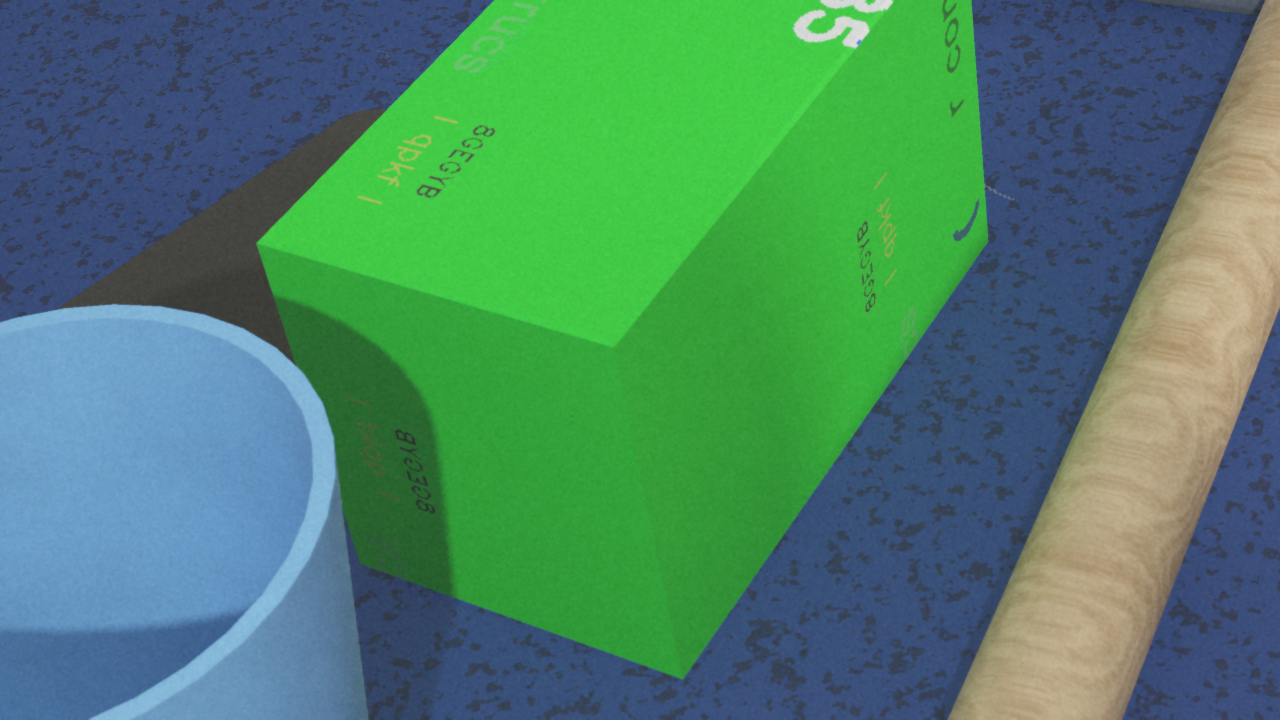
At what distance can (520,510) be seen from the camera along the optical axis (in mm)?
416

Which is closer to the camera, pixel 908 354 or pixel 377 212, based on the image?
pixel 377 212

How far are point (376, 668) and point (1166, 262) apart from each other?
15.8 cm

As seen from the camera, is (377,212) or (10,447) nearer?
(10,447)

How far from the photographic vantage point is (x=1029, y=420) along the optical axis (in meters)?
0.459

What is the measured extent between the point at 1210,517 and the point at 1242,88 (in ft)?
0.311

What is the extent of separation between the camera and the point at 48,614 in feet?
1.298

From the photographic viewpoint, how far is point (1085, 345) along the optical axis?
18.57 inches

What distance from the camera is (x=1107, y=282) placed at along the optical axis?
0.484 metres

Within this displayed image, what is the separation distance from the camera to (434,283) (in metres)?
0.390

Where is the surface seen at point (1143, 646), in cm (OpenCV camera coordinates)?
(8.0, 4.5, 39.7)

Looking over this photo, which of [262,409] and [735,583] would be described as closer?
[262,409]

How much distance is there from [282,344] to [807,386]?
114mm

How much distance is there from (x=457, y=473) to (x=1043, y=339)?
0.401ft

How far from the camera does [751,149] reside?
1.323 ft

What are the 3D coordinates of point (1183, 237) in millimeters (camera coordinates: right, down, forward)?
(98, -22, 453)

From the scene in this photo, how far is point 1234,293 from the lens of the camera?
1.448 feet
